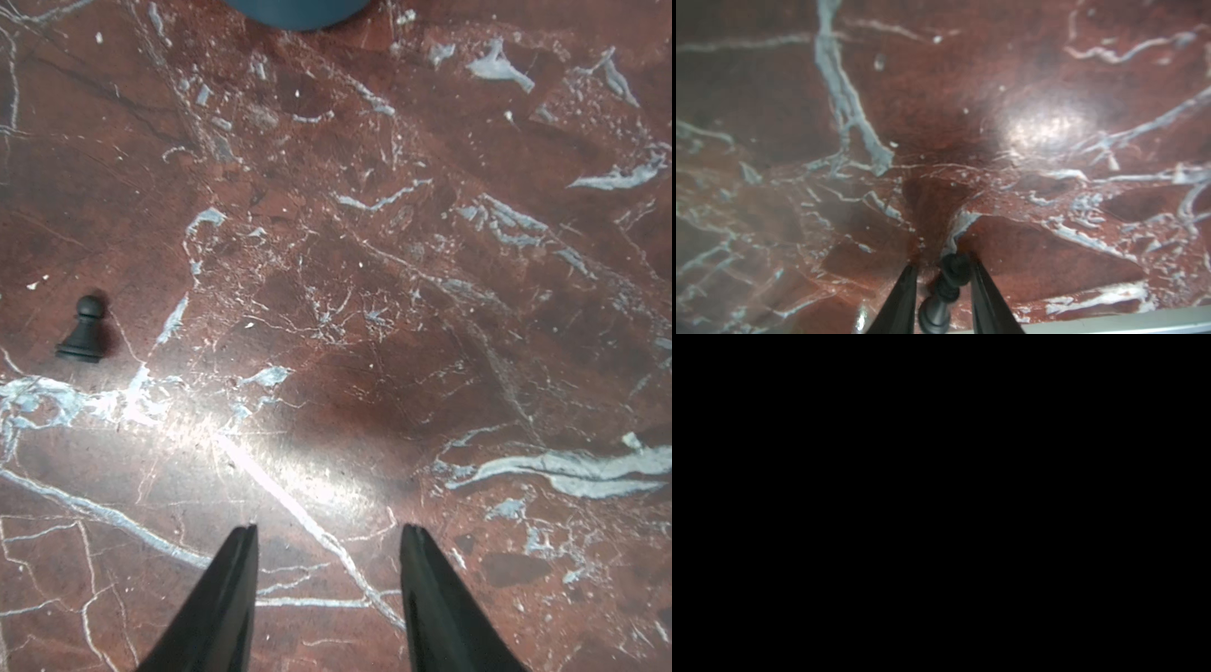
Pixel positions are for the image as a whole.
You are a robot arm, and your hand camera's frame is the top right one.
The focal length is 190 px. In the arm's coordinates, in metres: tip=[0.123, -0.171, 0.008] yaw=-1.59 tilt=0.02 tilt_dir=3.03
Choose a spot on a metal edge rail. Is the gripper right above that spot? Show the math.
Metal edge rail: at (1110, 321)
Spot straight below the gripper: (943, 272)
Error right in the picture ≈ 0.104 m
Error up in the picture ≈ -0.045 m
Picture right, in the arm's axes = (cos(yaw), sin(yaw)) = (cos(-1.59), sin(-1.59)) = (-0.019, -1.000)
Picture up, in the arm's axes = (-sin(yaw), cos(yaw)) = (1.000, -0.019)
Move = error right × picture right + error up × picture up = 0.104 × (-0.019, -1.000) + (-0.045) × (1.000, -0.019) = (-0.047, -0.103) m
New position = tip + move = (0.123, -0.171) + (-0.047, -0.103) = (0.076, -0.274) m
Length of the move = √((-0.047)² + (-0.103)²) = 0.113 m
Lined up (within 0.02 m)? 0.113 ≥ 0.02, so no
